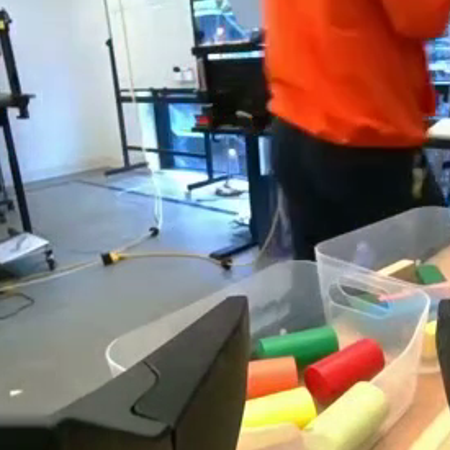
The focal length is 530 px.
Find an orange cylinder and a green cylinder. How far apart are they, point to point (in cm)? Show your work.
Orange cylinder: pixel (272, 373), depth ~ 37.8 cm
Green cylinder: pixel (308, 344), depth ~ 41.0 cm
Gap across the image ~ 3.1 cm
Depth gap = 41.0 - 37.8 = 3.2 cm
Total distance = sqrt(gap across the image**2 + depth gap**2) = sqrt(3.1**2 + 3.2**2) = 4.5 cm
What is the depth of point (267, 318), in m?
0.435
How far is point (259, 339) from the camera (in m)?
0.432
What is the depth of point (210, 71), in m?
2.575
